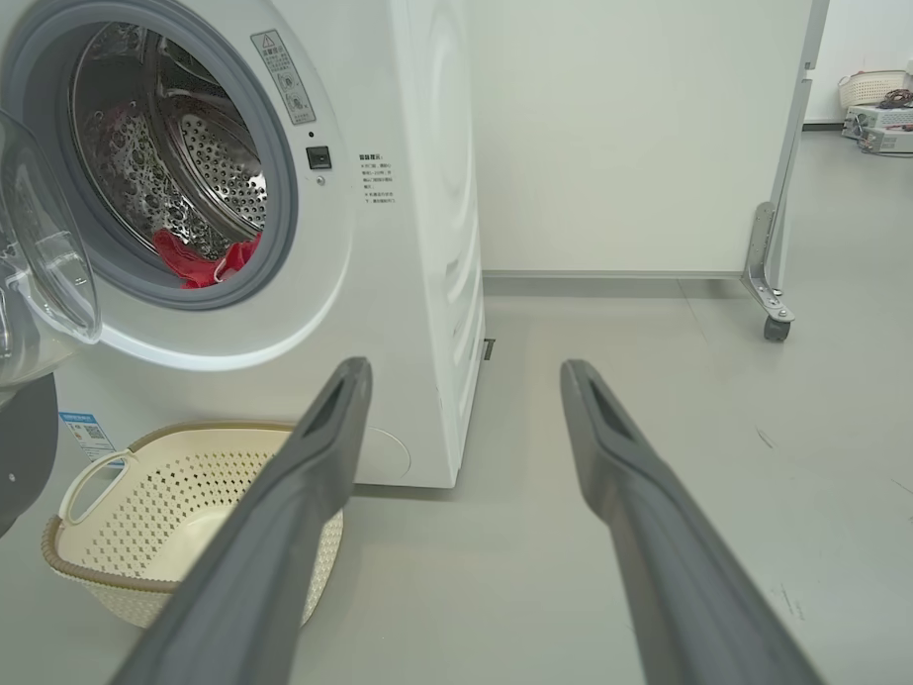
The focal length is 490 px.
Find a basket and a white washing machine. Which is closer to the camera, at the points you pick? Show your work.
Basket: at (863, 87), depth ≈ 237.2 cm
White washing machine: at (309, 89), depth ≈ 42.9 cm
Comparison: 42.9 < 237.2
Answer: white washing machine
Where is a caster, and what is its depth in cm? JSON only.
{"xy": [775, 327], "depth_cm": 94.2}
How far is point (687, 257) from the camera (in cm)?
105.6
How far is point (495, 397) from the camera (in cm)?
89.1
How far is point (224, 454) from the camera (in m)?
0.662
